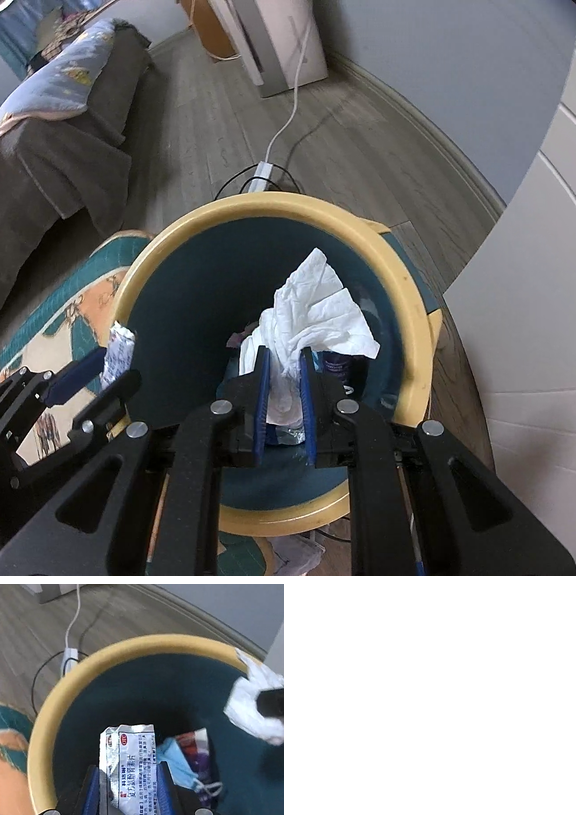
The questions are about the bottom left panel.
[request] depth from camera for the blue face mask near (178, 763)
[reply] About 30.9 cm.
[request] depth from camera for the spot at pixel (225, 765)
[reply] About 33.8 cm.
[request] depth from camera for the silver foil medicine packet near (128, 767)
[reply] About 11.6 cm.
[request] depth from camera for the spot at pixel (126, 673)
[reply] About 24.6 cm.
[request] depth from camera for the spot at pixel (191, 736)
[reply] About 33.1 cm.
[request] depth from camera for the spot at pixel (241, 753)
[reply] About 29.3 cm.
